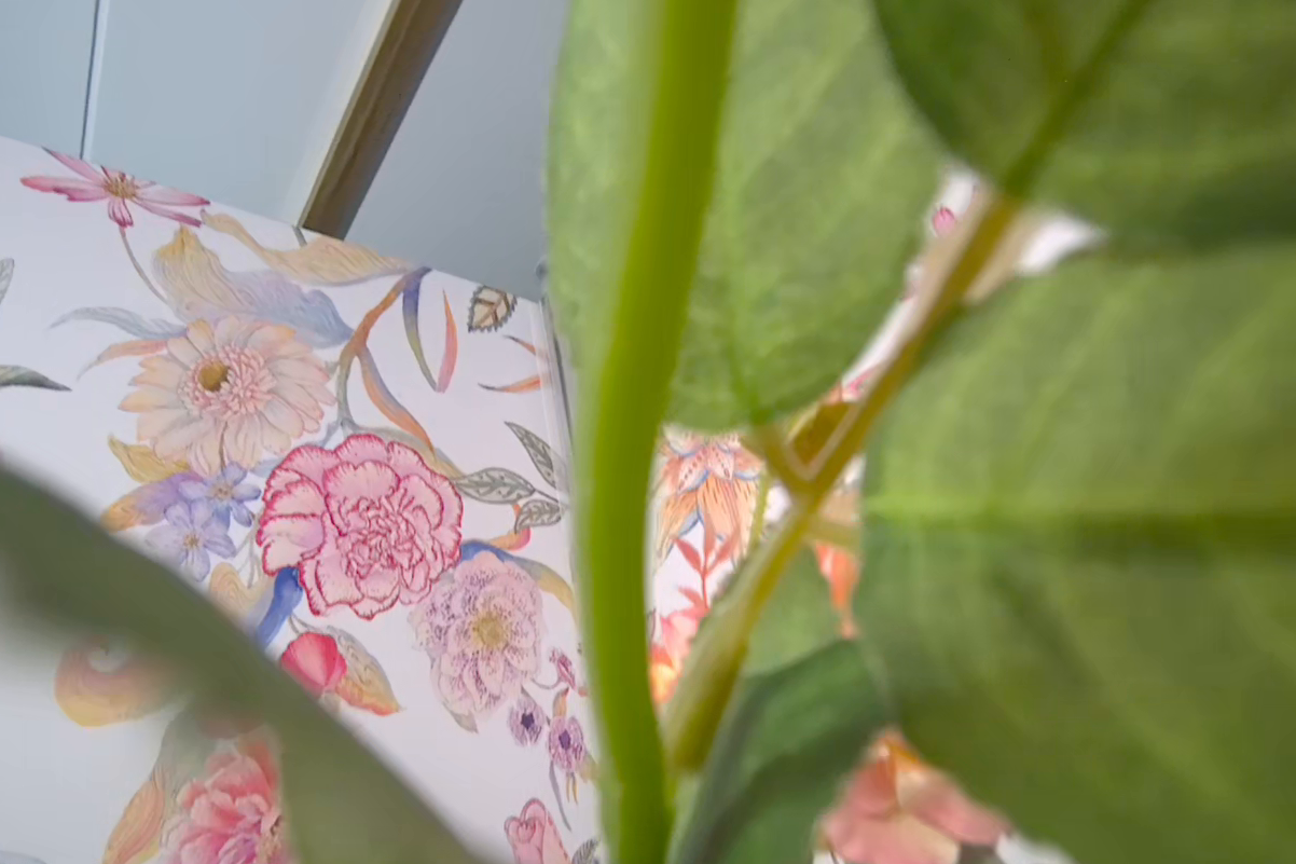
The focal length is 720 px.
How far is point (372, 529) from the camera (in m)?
0.57
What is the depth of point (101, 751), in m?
0.42
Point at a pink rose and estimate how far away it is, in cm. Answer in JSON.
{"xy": [532, 833], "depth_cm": 56.2}
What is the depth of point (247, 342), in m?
0.57
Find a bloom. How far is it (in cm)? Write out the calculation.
Position in the image: (359, 509)
Opposite edges: (262, 516), (461, 534)
Apparent span = sqrt((461 - 262)**2 + (534 - 516)**2) = 200 px
Physical span ~ 15.2 cm
Depth = focal length * physical span / apparent span = 720 * 15.2 / 200 = 54.7 cm
